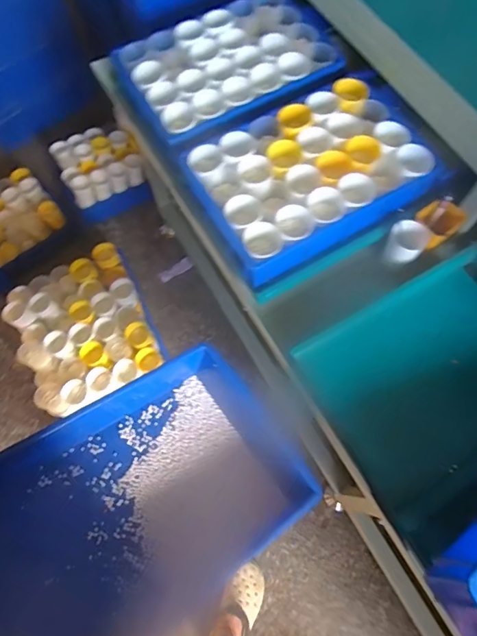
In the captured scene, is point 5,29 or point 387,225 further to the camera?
point 5,29

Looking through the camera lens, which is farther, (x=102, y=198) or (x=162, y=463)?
(x=102, y=198)

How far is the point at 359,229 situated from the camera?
76.2cm

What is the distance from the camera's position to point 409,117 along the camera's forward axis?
80.8 centimetres

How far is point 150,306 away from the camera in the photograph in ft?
4.64

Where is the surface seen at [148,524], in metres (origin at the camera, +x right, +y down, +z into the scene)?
(-0.122, 0.281, 0.579)

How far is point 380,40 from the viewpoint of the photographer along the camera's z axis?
78.6 cm

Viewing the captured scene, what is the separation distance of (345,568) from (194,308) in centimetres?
86.8

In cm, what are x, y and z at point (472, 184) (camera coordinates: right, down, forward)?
(40.2, -22.9, 73.3)

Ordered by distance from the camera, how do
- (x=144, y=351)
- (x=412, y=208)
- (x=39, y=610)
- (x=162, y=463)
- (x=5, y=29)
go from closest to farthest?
(x=39, y=610), (x=162, y=463), (x=412, y=208), (x=144, y=351), (x=5, y=29)

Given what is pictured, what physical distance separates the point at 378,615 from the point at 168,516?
85.0 centimetres

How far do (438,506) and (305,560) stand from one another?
2.076 ft

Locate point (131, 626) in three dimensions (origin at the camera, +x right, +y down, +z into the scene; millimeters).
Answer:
(-131, 376, 519)

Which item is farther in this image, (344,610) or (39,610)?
(344,610)

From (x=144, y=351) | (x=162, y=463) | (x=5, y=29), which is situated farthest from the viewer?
(x=5, y=29)

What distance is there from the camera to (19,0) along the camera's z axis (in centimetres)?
131.0

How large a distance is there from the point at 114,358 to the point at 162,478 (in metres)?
0.54

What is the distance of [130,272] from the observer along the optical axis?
1.23 meters

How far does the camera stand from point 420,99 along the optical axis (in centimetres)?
76.7

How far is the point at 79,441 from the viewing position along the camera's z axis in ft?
1.94

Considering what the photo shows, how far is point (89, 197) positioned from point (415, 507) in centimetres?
128.0

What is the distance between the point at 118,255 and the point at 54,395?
41.3cm

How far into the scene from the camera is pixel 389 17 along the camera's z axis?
75.3cm
